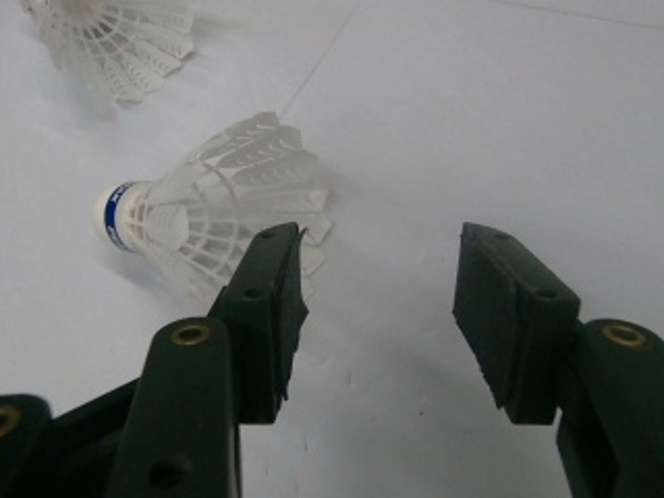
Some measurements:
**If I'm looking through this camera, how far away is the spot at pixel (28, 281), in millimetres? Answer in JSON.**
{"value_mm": 178}

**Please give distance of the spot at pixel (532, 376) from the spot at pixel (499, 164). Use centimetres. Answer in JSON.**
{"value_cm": 10.6}

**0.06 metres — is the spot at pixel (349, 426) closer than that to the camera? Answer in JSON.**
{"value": false}

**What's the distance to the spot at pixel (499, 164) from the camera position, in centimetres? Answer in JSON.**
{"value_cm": 16.1}

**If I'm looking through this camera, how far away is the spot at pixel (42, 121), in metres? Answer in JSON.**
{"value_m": 0.218}

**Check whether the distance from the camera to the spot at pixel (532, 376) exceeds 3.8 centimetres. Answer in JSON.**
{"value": true}

